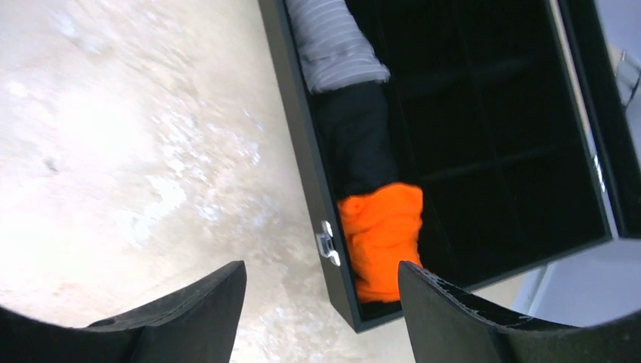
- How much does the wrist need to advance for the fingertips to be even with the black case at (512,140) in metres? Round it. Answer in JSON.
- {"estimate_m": 0.16}
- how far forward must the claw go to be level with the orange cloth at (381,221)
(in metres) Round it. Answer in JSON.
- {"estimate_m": 0.09}
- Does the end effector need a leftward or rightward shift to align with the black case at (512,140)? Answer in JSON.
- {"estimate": "right"}
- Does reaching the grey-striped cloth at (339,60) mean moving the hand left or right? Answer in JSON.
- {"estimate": "right"}
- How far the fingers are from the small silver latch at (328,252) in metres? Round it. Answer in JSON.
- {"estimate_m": 0.08}
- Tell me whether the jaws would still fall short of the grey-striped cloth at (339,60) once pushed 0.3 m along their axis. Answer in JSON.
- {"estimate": false}
